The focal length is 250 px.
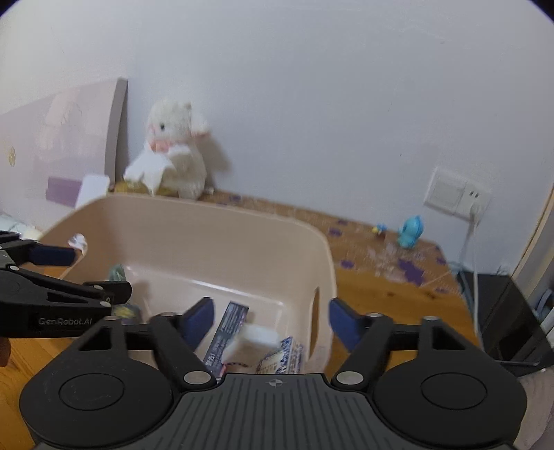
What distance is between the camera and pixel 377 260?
0.460 meters

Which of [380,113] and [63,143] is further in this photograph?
[63,143]

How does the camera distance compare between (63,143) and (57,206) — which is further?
(57,206)

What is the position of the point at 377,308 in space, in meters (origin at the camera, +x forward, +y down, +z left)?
(0.354, 0.095, -0.152)

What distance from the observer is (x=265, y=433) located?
0.134 ft

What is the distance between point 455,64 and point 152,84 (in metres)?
0.713

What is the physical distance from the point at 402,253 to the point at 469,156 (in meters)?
0.281

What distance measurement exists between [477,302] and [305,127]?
1.764 feet

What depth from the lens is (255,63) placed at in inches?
17.81

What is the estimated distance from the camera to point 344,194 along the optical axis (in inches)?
22.18

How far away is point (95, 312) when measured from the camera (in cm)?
11.3

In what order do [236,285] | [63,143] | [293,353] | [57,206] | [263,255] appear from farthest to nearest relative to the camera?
[57,206] → [63,143] → [236,285] → [263,255] → [293,353]

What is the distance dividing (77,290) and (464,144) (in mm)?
661

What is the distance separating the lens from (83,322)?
103 millimetres

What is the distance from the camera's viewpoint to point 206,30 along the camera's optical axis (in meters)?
0.423

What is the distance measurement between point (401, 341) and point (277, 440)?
6.4cm

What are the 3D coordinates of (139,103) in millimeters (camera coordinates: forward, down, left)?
(547, -375, 360)

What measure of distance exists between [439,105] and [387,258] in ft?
1.139

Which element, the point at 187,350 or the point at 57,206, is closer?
the point at 187,350

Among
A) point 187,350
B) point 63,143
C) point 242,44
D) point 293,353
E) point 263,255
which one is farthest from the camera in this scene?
point 63,143

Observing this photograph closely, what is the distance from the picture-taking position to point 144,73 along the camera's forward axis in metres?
0.500

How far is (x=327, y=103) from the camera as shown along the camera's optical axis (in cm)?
46.9

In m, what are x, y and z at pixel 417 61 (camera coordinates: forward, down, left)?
(0.367, -0.372, -0.289)
